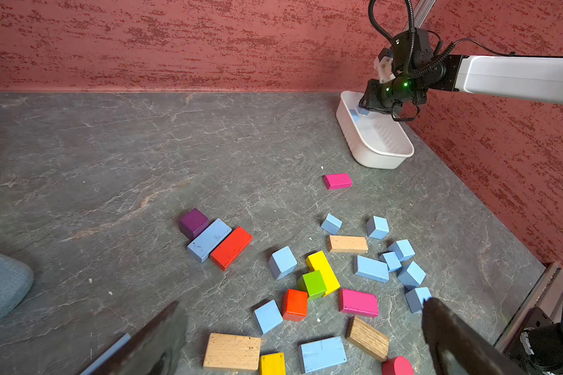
How much distance separates the camera from the blue-grey block at (412,276)? Use a full sentence.
=> The distance between the lens and the blue-grey block at (412,276) is 0.419 m.
Relative to the TCP, is the blue-grey block at (412,276) off to the right? True or false?
=> true
My fingers vs the blue slab at (369,268): how far apart, left to right? Use a full sentence.
=> The arm's lateral step to align the jaws with the blue slab at (369,268) is 0.114 m right.
